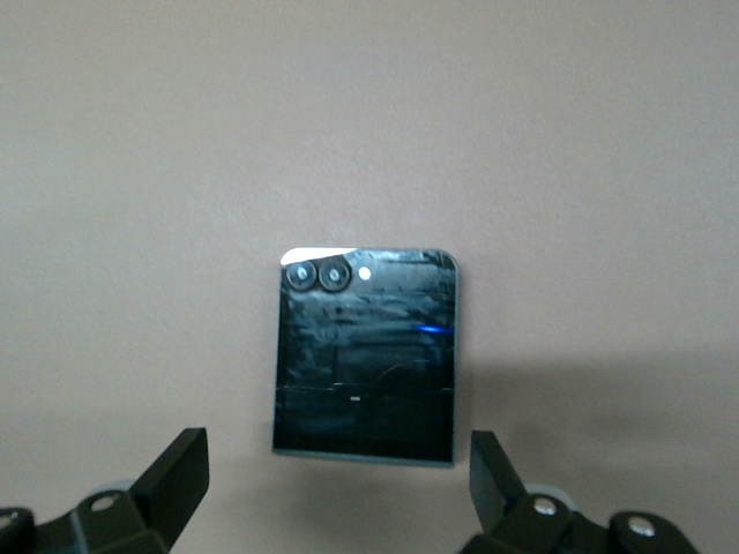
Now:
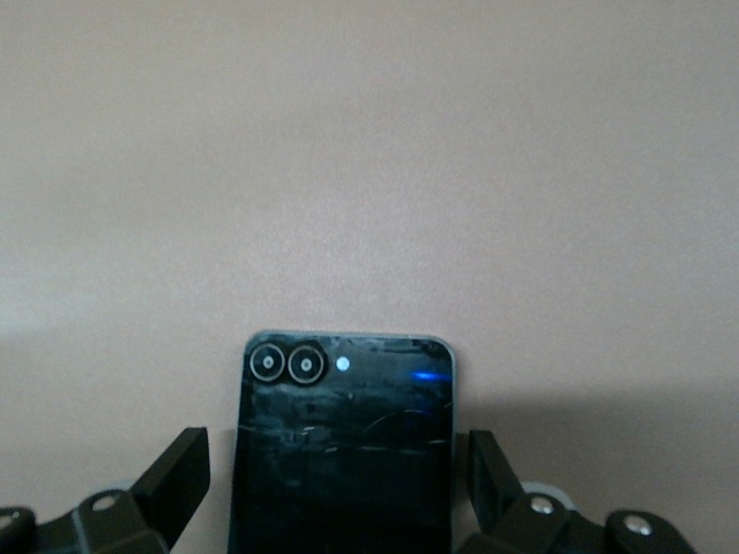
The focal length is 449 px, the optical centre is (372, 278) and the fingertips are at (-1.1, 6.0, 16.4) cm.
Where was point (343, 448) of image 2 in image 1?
[366, 341]
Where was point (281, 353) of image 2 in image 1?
[312, 266]
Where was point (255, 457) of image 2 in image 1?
[294, 350]
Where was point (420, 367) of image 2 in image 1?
[429, 275]
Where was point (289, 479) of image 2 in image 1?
[322, 368]
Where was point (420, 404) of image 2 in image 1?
[429, 305]
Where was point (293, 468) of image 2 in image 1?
[326, 358]
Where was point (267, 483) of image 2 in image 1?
[304, 370]
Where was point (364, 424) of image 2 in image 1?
[383, 321]
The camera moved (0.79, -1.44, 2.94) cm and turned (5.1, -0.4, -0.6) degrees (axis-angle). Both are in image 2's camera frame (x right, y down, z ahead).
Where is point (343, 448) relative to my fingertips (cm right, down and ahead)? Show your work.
Same point in image 1: (366, 341)
Lens distortion: small
With the camera's turn undone = (366, 341) rotated by (-5.1, 0.4, 0.6) degrees = (368, 382)
Disparity in y = 382 - 448 = -66 px
Pixels from centre = 382 - 278 = 104 px
Depth = (focal length * move down - pixels from centre * move ahead) / disparity = (449 * (-1.44) - 104 * 2.94) / (-66) = (-646.56 - 305.76) / (-66) = -952.32 / (-66) = 14.4 cm
Right of the camera = (x - centre x) * depth / focal length = (343 - 372) * 14.4 / 449 = -0.9 cm
Down from the camera = (y - centre y) * depth / focal length = (448 - 278) * 14.4 / 449 = 5.5 cm
Offset = (right, down, depth) - fingertips = (-0.9, 5.5, 14.4) - (-1.1, 6.0, 16.4) = (0.2, -0.5, -2.0) cm
Is that point where the fingertips would close? yes
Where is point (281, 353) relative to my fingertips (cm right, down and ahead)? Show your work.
Same point in image 1: (312, 266)
Lens distortion: small
With the camera's turn undone = (312, 266) rotated by (-5.1, 0.4, 0.6) degrees = (315, 305)
Disparity in y = 305 - 353 = -48 px
Pixels from centre = 305 - 278 = 27 px
Depth = (focal length * move down - pixels from centre * move ahead) / disparity = (449 * (-1.44) - 27 * 2.94) / (-48) = (-646.56 - 79.38) / (-48) = -725.94 / (-48) = 15.1 cm
Right of the camera = (x - centre x) * depth / focal length = (281 - 372) * 15.1 / 449 = -3.1 cm
Down from the camera = (y - centre y) * depth / focal length = (353 - 278) * 15.1 / 449 = 2.5 cm
Offset = (right, down, depth) - fingertips = (-3.1, 2.5, 15.1) - (-1.1, 6.0, 16.4) = (-2.0, -3.5, -1.3) cm
Is that point where the fingertips would close? no
